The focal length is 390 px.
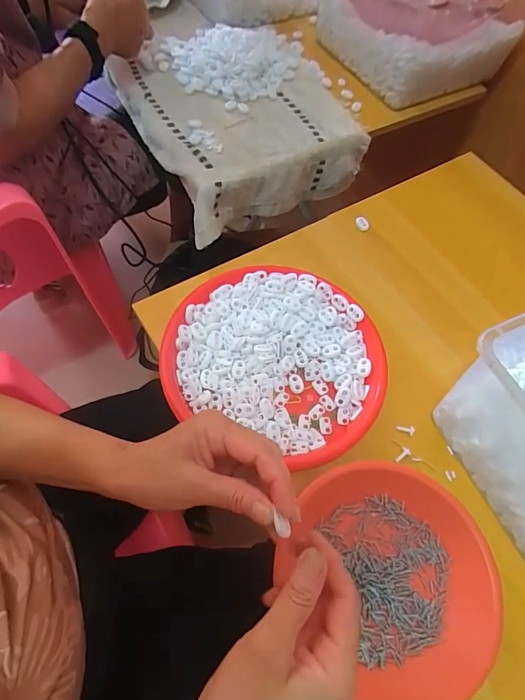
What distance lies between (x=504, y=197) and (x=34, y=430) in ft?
2.153

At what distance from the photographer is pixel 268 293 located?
45.8cm

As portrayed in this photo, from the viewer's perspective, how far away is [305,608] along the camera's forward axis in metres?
0.219

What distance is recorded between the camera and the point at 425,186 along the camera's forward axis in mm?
580

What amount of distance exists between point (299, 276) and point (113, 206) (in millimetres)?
406

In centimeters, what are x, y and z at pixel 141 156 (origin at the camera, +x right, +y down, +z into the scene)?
(-21.0, -32.8, 68.3)

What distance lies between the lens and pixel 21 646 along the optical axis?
0.252 m

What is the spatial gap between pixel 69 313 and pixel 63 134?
1.845ft

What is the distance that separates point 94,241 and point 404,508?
640mm

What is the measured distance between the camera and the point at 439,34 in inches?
24.43

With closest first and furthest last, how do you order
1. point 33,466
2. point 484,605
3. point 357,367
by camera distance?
point 33,466 < point 484,605 < point 357,367

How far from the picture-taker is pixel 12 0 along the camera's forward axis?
19.24 inches

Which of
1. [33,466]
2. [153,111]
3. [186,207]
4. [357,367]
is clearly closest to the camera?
[33,466]

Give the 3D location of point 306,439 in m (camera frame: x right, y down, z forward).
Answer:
(0.044, 0.093, 0.397)

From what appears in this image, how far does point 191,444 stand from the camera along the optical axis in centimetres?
25.8

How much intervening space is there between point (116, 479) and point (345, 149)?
1.944 ft

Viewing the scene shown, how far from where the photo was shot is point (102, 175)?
0.651 m

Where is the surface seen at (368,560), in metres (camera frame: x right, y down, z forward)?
(0.097, 0.195, 0.352)

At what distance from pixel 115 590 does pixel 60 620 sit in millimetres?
139

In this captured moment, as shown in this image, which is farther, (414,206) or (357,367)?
(414,206)

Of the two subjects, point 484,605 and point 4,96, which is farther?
point 4,96

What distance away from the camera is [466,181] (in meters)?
0.574

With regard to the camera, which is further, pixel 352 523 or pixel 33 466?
pixel 352 523
